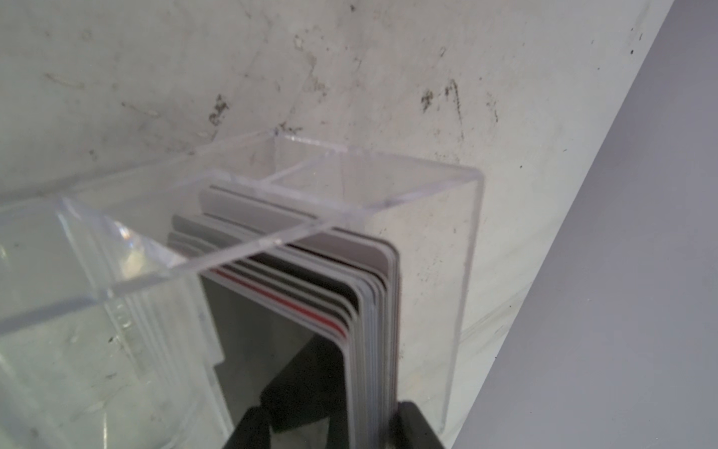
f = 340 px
- Please tell me the depth of point column 497, row 54 as seen from the camera. (in meters) No need to be exact.
- approx. 0.18 m
- So how far away from us is point column 154, row 417 in this picture (meters)? No need to be exact.
- approx. 0.12 m
- Measure the straight-line distance from point column 553, row 81 to point column 154, row 417. (in meters) No need to be exact.
- approx. 0.27 m
- Point column 553, row 81: how much farther than point column 16, row 96 (meters)? No need to be exact.
- approx. 0.16 m
- Tell me the distance between the camera and point column 692, row 407. (in meters) No need to be exact.
- approx. 0.33 m
- Work out how far point column 686, row 396 is from the camera's viewpoint. (in meters) No need to be exact.
- approx. 0.33 m
